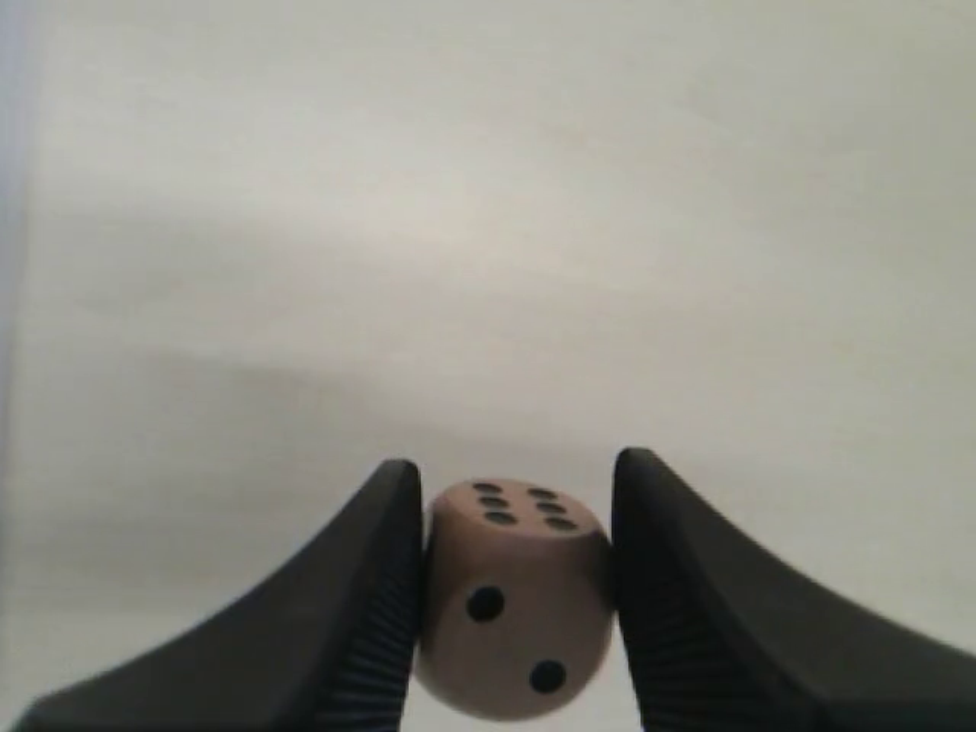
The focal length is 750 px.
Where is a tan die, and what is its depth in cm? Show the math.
Location: (516, 595)
Edges: (425, 594), (612, 609)
Size in the image = sqrt((612 - 425)**2 + (609 - 594)**2) = 188 px
True size ~ 2.7 cm
Depth = focal length * true size / size in the image = 750 * 2.7 / 188 = 10.8 cm
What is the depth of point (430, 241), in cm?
21.2
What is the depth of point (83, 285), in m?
0.18
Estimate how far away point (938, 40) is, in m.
0.27
